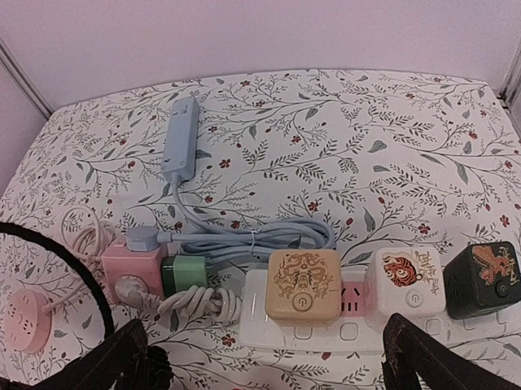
[request] With scissors working up from the picture's bottom, which of the white power strip @ (342, 329) or the blue-grey strip @ (181, 138) do they reach first?
[reply] The white power strip
[request] If the image were rotated 90 degrees clockwise, would the dark green cube @ (484, 277) be below or above the pink cube socket?
[reply] Below
[request] In a depth image where larger numbers mean farther from the camera, which would have the larger value, the dark green cube @ (484, 277) or the pink cube socket?
[reply] The pink cube socket
[request] Scanning the photo from its left edge to its right, does the centre come before or after the blue-grey strip @ (181, 138)?
[reply] After
[request] Turn the picture a quarter turn clockwise: would the pink cube socket be above or below the dark green cube @ (484, 277)?
[reply] Above
